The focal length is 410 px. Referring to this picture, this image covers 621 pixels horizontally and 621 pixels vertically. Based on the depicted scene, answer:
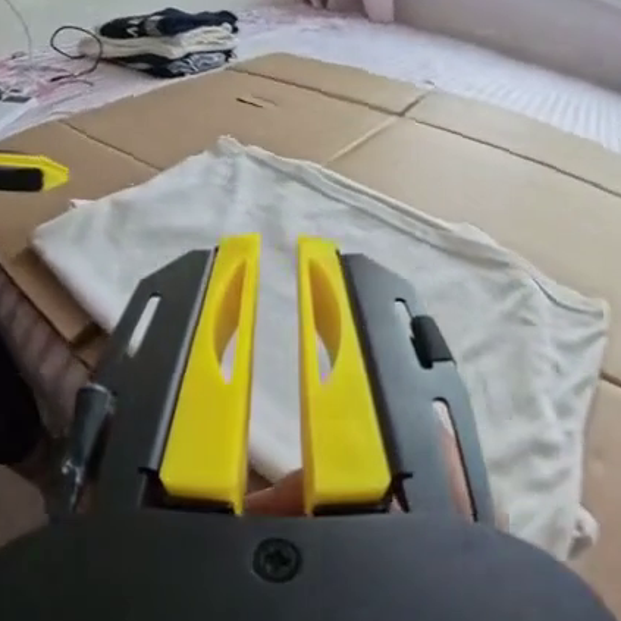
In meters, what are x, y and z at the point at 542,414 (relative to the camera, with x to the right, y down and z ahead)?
(0.250, 0.119, 0.405)

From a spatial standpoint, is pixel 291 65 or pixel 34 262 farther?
pixel 291 65

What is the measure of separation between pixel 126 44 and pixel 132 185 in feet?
2.910

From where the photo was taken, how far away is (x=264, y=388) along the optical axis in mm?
413

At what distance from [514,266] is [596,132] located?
113.3 centimetres

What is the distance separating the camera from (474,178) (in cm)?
77.1

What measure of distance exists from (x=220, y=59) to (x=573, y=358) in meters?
1.380

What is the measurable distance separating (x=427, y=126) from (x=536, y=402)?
30.58 inches

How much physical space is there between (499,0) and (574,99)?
1.015m

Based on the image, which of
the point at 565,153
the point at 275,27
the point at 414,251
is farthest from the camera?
the point at 275,27

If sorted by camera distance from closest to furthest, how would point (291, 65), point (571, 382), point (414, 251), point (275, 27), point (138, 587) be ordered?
point (138, 587) < point (571, 382) < point (414, 251) < point (291, 65) < point (275, 27)

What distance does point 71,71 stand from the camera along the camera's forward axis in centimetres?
109.2

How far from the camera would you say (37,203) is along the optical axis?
0.572 metres

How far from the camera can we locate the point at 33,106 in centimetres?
88.2

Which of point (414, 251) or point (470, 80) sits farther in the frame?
point (470, 80)

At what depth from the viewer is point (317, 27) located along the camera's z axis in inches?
71.93

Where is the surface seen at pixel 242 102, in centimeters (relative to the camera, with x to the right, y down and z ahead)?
(-17.3, -54.4, 97.2)

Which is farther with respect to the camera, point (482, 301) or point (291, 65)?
point (291, 65)

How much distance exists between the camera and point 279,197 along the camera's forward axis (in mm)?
624

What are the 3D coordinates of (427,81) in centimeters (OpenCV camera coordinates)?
(45.6, -83.1, 133.6)

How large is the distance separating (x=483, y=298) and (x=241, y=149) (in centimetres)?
50.4

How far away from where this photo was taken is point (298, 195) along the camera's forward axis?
0.632m

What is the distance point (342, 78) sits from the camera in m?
1.173
